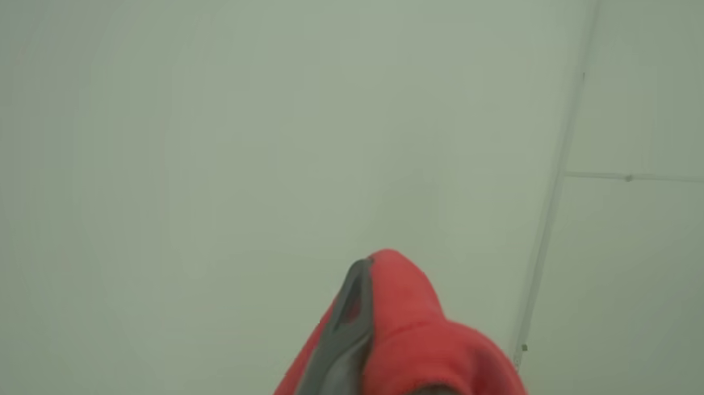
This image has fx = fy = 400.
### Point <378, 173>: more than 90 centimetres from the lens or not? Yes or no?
no

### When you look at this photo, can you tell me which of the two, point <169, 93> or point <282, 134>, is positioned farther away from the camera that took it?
point <282, 134>

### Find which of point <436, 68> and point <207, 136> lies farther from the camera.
point <436, 68>

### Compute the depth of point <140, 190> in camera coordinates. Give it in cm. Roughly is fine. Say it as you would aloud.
forty-four centimetres

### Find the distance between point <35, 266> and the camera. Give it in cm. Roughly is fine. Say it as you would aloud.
forty centimetres

